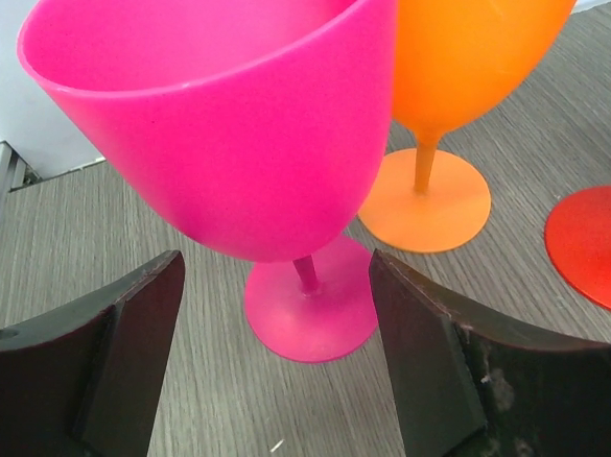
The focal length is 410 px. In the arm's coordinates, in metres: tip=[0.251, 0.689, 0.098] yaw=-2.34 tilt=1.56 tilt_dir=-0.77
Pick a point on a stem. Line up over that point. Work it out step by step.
Stem: at (311, 280)
Where the gripper would land: (301, 335)
Gap right in the picture ≈ 0.008 m
Gap up in the picture ≈ 0.022 m
Picture right, in the arm's axes = (cos(yaw), sin(yaw)) = (cos(-2.34), sin(-2.34)) = (-0.696, -0.718)
Picture up, in the arm's axes = (-sin(yaw), cos(yaw)) = (0.718, -0.696)
Move = gap right * picture right + gap up * picture up = 0.008 * (-0.696, -0.718) + 0.022 * (0.718, -0.696) = (0.010, -0.021) m
Goal = tip + move = (0.251, 0.689) + (0.010, -0.021) = (0.261, 0.668) m
Distance to move = sqrt(0.010^2 + (-0.021)^2) = 0.023 m
Lined up already (within 0.02 m)? 0.023 >= 0.02, so no
